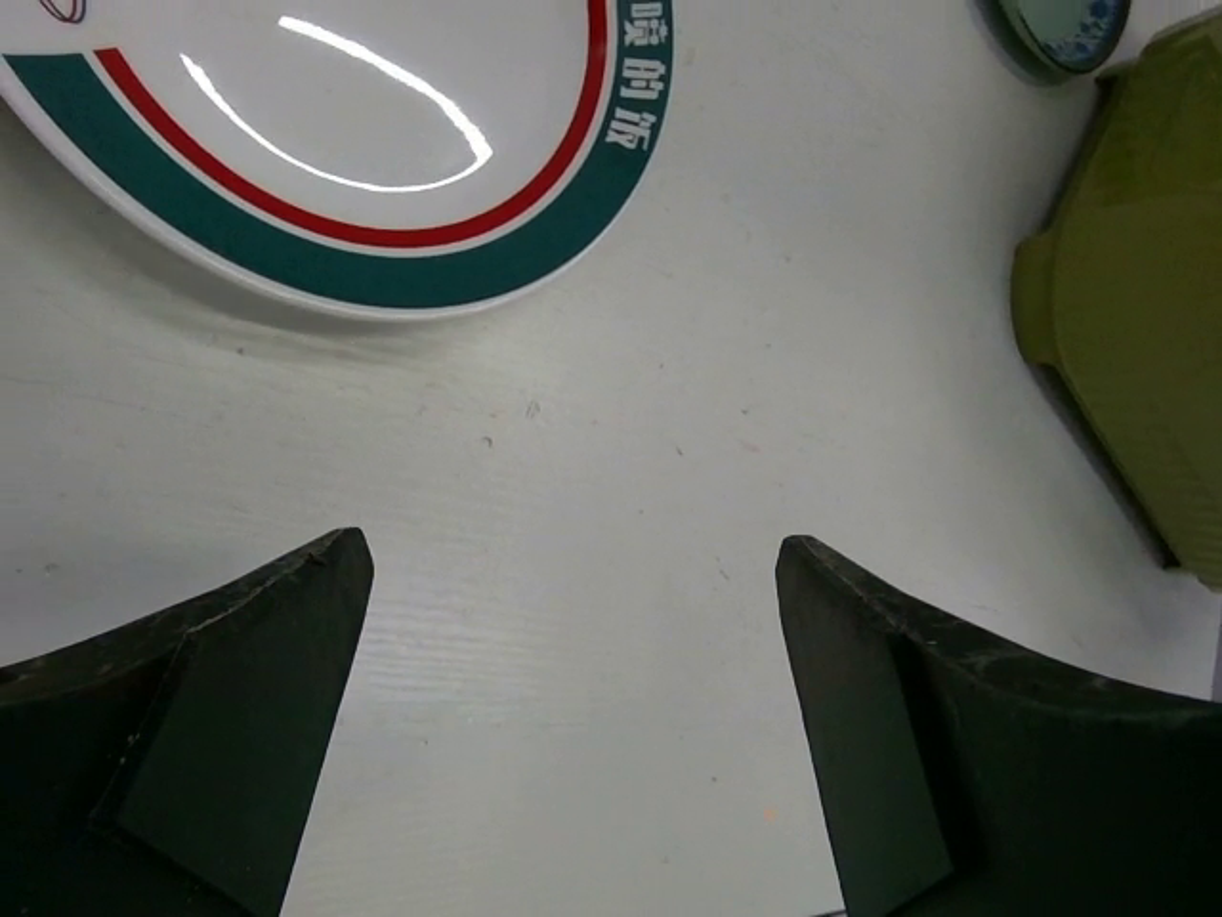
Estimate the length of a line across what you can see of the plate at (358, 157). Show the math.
Actual span ≈ 16.4 cm
Opposite edges: (60, 158), (650, 158)
Apparent span = 650 - 60 = 590 px
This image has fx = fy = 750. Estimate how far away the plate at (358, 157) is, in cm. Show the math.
Depth = focal length * actual span / apparent span = 750 * 16.4 / 590 = 20.8 cm
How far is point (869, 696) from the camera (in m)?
0.10
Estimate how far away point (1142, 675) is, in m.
0.52
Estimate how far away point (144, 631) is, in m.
0.09
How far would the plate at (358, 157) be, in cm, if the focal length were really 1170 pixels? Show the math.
Depth = focal length * actual span / apparent span = 1170 * 16.4 / 590 = 32.5 cm
